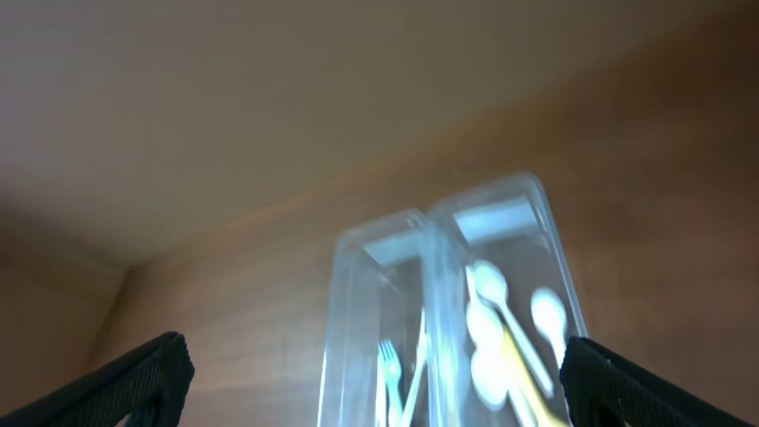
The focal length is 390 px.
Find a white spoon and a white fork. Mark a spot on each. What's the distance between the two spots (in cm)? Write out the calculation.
White spoon: pixel (549, 313), depth ≈ 41.2 cm
White fork: pixel (391, 362), depth ≈ 48.1 cm
Gap across the image ≈ 18.5 cm
Depth gap = 48.1 - 41.2 = 6.9 cm
Straight-line distance = √(gap across the image² + depth gap²) = √(18.5² + 6.9²) = 19.7 cm
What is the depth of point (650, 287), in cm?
38.3
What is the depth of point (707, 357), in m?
0.33
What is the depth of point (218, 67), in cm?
57.5
